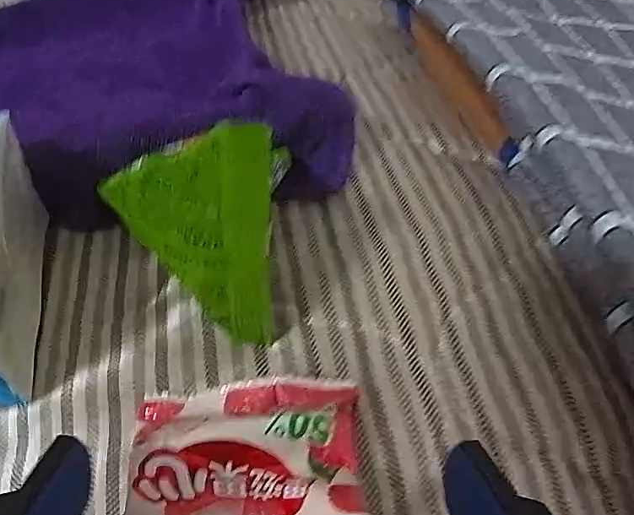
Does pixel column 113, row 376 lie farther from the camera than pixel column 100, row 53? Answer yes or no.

No

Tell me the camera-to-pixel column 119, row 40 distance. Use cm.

29.5 centimeters

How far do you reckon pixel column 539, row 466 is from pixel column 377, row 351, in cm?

6.3 centimeters

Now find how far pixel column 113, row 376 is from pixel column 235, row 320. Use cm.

4.4 centimeters

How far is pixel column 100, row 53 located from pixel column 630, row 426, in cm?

33.0 centimeters

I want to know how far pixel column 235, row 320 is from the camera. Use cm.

15.6 centimeters

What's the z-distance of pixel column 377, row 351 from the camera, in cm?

16.2 centimeters

